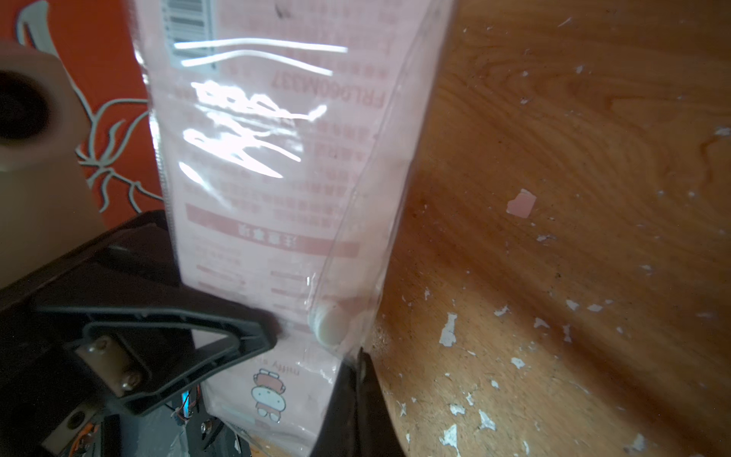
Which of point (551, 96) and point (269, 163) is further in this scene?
point (551, 96)

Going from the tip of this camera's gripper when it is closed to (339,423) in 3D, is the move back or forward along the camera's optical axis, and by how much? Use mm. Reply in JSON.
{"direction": "back", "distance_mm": 30}

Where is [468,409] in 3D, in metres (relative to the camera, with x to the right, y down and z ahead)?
(0.063, 0.099, 0.145)

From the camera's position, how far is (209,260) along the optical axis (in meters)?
0.093

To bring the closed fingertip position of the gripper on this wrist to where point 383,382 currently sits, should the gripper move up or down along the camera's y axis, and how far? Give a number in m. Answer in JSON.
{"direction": "down", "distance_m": 0.053}

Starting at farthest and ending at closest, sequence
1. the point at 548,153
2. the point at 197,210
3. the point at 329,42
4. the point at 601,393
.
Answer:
the point at 548,153, the point at 601,393, the point at 197,210, the point at 329,42

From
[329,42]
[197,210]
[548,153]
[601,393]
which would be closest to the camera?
[329,42]

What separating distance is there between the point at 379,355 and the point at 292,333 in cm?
10.7

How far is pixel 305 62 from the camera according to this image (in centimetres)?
6.0

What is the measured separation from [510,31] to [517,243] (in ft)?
0.445

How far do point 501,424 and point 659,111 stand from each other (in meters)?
0.163

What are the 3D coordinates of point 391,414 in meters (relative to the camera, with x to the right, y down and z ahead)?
(0.023, 0.119, 0.171)

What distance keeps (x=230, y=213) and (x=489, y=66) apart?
191 mm

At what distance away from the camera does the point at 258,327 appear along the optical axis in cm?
9.5

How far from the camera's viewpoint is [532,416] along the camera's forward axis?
127mm

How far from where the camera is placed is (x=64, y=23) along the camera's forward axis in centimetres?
33.6

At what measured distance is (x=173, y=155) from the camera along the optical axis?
7.7 cm

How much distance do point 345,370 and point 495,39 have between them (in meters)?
0.216

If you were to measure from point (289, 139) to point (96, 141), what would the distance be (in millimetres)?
528

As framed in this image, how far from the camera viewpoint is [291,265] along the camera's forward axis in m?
0.087

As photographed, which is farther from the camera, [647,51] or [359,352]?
[647,51]

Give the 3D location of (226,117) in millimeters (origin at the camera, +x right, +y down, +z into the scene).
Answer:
(-35, -27, 69)

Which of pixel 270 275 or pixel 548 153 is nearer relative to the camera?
pixel 270 275

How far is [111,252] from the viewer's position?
0.105 meters

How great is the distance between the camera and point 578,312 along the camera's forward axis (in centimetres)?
12.5

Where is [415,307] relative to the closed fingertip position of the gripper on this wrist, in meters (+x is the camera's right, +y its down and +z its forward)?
(0.039, 0.003, 0.080)

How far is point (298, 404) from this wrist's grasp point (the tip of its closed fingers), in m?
0.041
